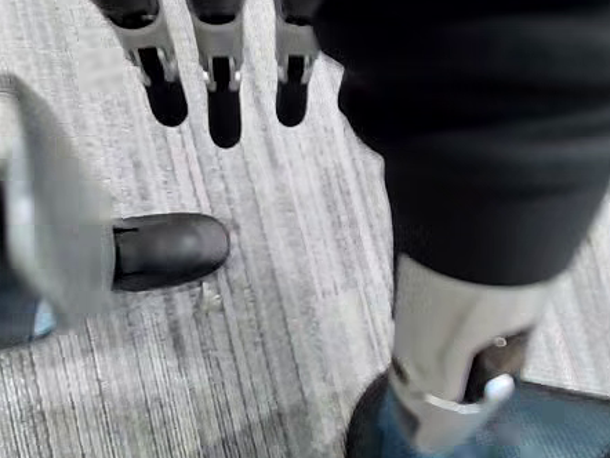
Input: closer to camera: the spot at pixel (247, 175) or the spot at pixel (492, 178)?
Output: spot at pixel (492, 178)
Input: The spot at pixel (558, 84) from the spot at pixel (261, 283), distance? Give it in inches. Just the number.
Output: 16.0
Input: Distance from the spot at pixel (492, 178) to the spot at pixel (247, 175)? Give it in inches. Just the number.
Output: 16.0
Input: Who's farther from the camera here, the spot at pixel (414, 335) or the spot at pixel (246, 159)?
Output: spot at pixel (246, 159)
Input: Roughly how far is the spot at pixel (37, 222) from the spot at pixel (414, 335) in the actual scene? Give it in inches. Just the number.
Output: 4.2
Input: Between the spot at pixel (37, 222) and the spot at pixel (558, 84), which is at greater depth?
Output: spot at pixel (37, 222)
